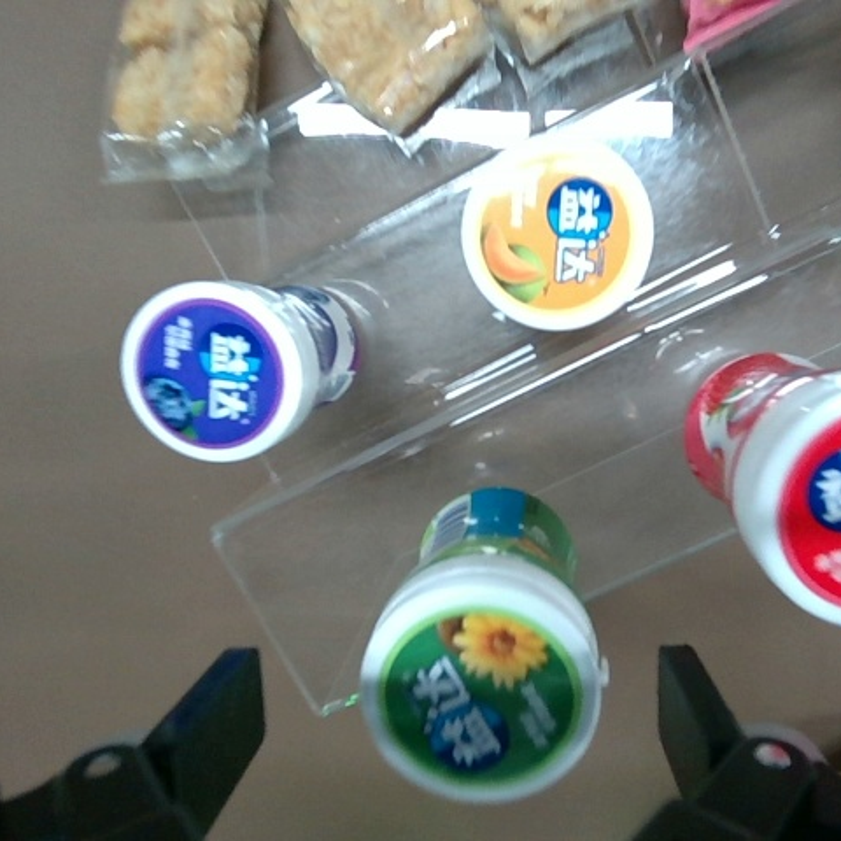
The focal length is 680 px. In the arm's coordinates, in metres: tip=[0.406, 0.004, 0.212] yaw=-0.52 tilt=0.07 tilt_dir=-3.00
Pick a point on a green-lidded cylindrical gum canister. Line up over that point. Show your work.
Green-lidded cylindrical gum canister: pixel (486, 677)
Going straight down, the gripper lands at: (466, 653)
Error right in the picture ≈ 0.005 m
Error up in the picture ≈ -0.002 m
Picture right, in the arm's axes = (cos(yaw), sin(yaw)) = (cos(-0.52), sin(-0.52)) = (0.868, -0.497)
Picture up, in the arm's axes = (-sin(yaw), cos(yaw)) = (0.497, 0.868)
Move = error right · picture right + error up · picture up = 0.005 · (0.868, -0.497) + (-0.002) · (0.497, 0.868) = (0.003, -0.004) m
Goal = tip + move = (0.406, 0.004) + (0.003, -0.004) = (0.409, 0.000) m
Distance to move = √(0.003² + (-0.004)²) = 0.005 m
Lined up before the move (within 0.02 m)? 0.005 < 0.02, so yes
